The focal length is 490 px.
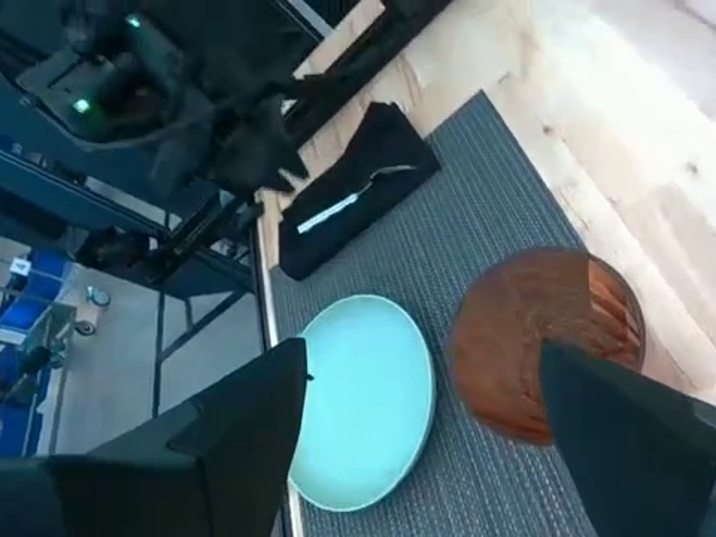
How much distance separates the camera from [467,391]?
224 mm

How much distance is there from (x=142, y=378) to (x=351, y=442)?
271.5 centimetres

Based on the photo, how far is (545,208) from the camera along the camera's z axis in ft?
1.361

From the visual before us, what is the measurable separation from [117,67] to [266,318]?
339 millimetres

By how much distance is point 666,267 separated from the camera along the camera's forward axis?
0.332 metres

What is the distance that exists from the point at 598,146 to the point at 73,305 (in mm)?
3966

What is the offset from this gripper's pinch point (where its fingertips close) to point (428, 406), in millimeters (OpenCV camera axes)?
(44, 93, 284)

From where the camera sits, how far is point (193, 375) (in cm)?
244.8

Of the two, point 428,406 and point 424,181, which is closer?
point 428,406

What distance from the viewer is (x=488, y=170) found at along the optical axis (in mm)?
472

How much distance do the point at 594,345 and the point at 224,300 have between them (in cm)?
244.5

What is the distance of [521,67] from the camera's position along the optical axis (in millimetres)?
490

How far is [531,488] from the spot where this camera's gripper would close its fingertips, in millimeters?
292

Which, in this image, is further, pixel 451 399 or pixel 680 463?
pixel 451 399

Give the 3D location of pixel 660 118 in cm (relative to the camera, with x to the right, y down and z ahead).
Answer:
(23.9, -11.8, 37.2)

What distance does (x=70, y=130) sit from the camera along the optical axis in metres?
0.395

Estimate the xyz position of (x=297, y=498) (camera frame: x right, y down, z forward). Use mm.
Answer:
(-61, 233, 488)

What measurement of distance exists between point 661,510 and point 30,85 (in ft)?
1.550

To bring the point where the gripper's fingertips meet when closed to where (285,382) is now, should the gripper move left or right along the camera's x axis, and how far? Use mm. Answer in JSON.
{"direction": "left", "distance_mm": 27}

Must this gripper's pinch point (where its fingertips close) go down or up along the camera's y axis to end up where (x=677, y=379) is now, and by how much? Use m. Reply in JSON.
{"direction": "down", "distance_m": 0.053}

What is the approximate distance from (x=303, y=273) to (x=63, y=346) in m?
3.673

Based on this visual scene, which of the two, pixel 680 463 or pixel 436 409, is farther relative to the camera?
pixel 436 409

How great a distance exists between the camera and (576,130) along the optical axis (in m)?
0.420

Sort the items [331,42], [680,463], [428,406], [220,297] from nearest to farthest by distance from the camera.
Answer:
[680,463]
[428,406]
[331,42]
[220,297]

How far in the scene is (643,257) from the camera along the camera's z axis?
13.56 inches

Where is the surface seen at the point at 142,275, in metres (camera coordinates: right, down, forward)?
(-0.388, 0.012, 0.882)

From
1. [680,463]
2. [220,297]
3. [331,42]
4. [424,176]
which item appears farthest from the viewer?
[220,297]
